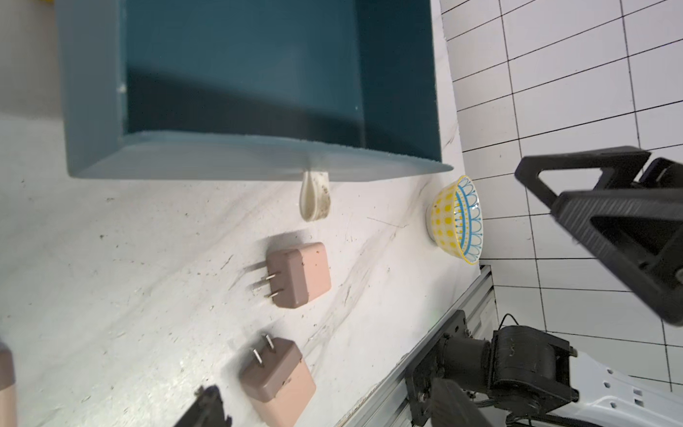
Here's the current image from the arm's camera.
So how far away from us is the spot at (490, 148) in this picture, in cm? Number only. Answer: 68.5
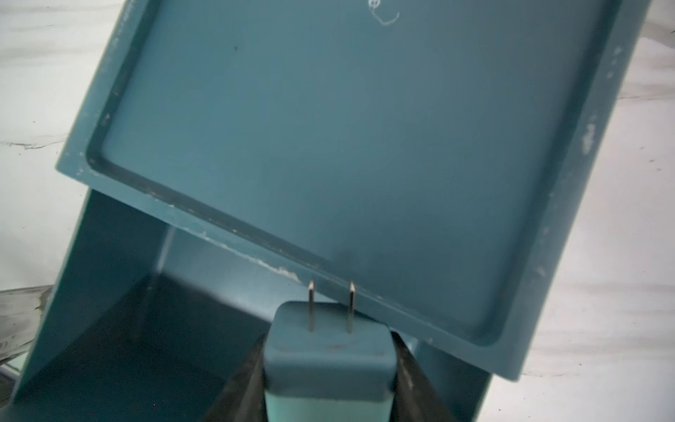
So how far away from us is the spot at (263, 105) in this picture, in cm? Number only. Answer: 9.9
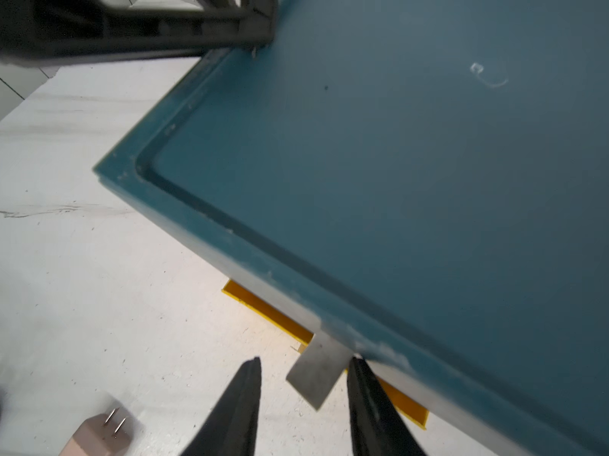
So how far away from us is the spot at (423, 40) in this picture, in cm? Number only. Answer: 10.5
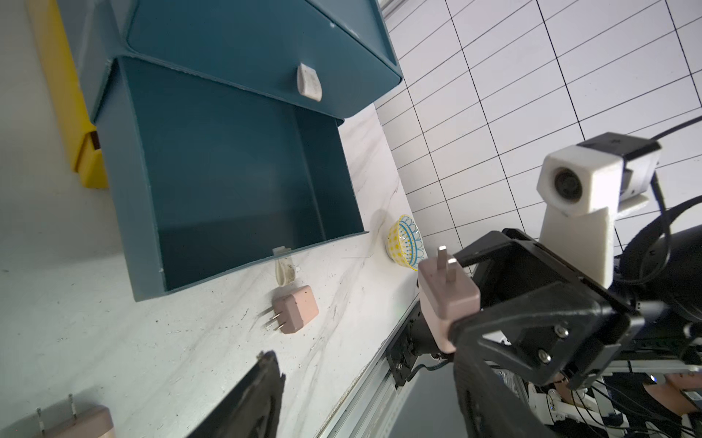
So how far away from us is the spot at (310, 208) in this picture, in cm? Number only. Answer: 29.5
